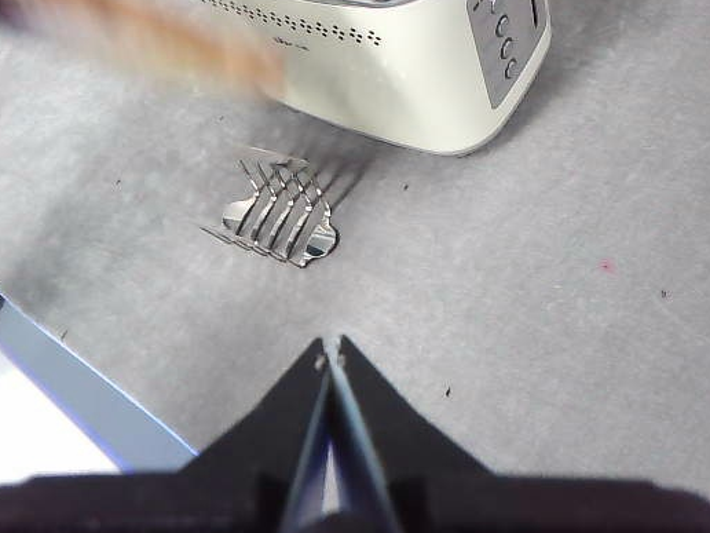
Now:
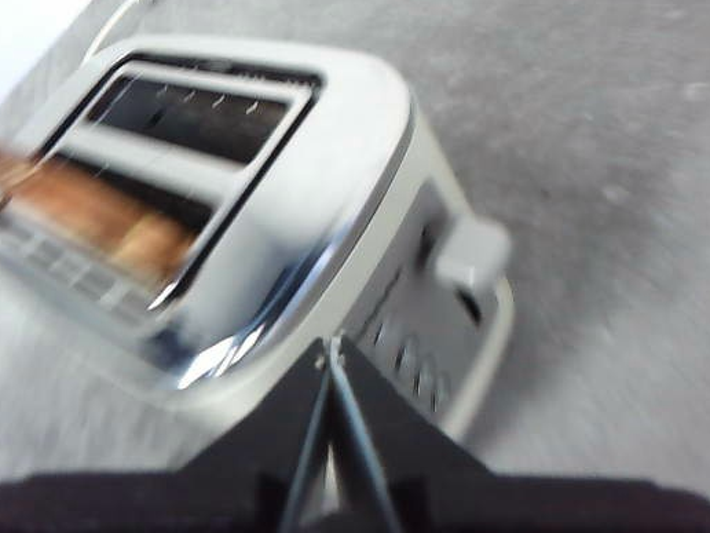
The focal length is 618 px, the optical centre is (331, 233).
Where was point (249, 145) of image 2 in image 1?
out of view
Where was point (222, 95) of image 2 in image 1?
out of view
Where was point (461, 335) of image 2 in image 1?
[527, 30]
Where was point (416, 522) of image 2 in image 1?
on the gripper
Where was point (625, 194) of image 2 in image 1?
out of view
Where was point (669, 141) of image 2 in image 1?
out of view
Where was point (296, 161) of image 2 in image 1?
out of view
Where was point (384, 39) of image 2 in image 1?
out of view
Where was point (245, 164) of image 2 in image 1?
out of view
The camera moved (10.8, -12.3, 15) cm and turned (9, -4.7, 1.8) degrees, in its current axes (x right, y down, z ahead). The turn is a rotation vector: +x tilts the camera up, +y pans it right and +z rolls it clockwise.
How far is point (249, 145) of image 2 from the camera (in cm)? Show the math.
Same point in image 1: out of view, so can't triangulate
Estimated depth ≈ 25.1 cm
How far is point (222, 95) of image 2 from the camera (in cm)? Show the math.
Same point in image 1: out of view, so can't triangulate
Estimated depth ≈ 28.2 cm
